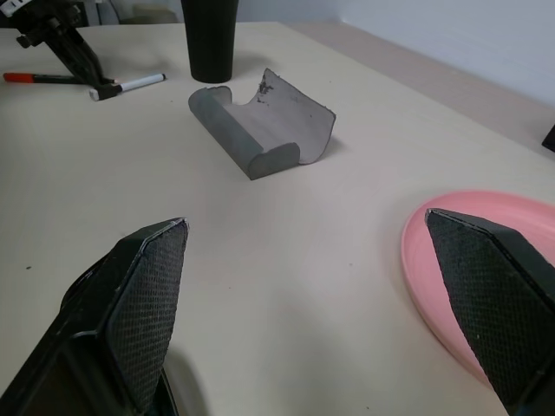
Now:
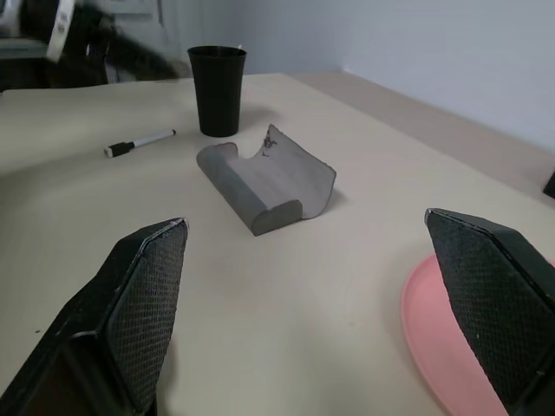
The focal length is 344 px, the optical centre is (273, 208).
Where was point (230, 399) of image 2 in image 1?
[227, 332]
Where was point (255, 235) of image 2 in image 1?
[251, 179]
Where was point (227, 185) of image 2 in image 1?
[221, 127]
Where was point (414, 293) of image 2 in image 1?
[414, 235]
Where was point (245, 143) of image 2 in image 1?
[240, 87]
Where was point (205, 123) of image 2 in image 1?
[196, 69]
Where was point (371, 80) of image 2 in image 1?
[371, 31]
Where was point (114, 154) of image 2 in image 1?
[101, 98]
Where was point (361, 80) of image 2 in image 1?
[360, 31]
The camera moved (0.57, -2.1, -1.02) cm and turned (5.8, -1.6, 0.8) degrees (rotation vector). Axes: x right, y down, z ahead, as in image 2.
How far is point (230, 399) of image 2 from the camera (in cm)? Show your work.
Same point in image 1: (227, 332)
Lens distortion: small
Without the rotation = (227, 332) rotated by (-5.8, 1.6, -0.8) degrees = (237, 373)
Disparity in y = 373 − 399 = -26 px
Pixels from centre = 373 − 208 = 165 px
Depth = (focal length × move down − pixels from centre × move ahead) / disparity = (344 × (-2.1) − 165 × (-1.02)) / (-26) = (-722.4 − (-168.3)) / (-26) = -554.1 / (-26) = 21.3 cm
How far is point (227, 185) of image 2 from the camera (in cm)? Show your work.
Same point in image 1: (221, 127)
Lens distortion: small
Without the rotation = (221, 127) rotated by (-5.8, 1.6, -0.8) degrees = (231, 164)
Disparity in y = 164 − 185 = -21 px
Pixels from centre = 164 − 208 = -44 px
Depth = (focal length × move down − pixels from centre × move ahead) / disparity = (344 × (-2.1) − (-44) × (-1.02)) / (-21) = (-722.4 − 44.88) / (-21) = -767.28 / (-21) = 36.5 cm
